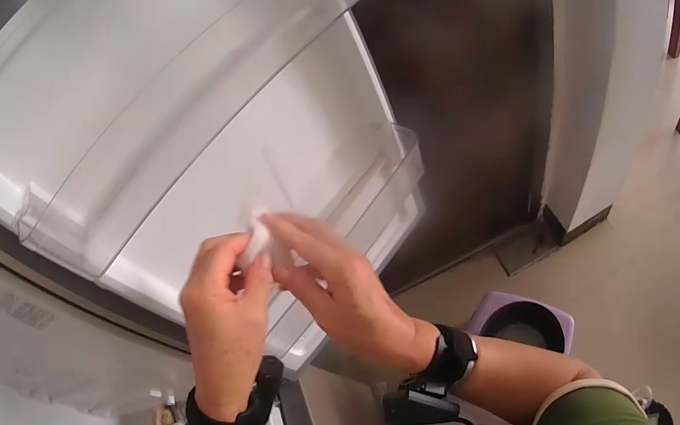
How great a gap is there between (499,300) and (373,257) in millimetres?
379

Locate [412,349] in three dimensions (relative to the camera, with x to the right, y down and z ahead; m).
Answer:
(0.059, 0.106, 0.257)

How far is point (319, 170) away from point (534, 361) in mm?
369

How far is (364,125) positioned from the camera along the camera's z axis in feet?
1.632

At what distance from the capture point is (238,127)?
0.373 metres

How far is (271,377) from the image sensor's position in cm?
27.9

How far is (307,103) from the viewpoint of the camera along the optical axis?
16.88 inches

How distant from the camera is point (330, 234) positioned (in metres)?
0.282

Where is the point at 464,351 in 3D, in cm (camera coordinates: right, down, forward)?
(10.5, 11.3, 26.3)

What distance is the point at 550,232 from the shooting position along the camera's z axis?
48.77 inches

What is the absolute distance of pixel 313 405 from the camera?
2.195 ft

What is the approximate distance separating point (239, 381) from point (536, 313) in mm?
867

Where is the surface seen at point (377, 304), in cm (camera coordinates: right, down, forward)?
(2.9, 6.8, 25.6)

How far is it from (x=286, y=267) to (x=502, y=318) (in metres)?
0.745

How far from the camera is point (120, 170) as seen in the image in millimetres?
270

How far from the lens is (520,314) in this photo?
0.827 m
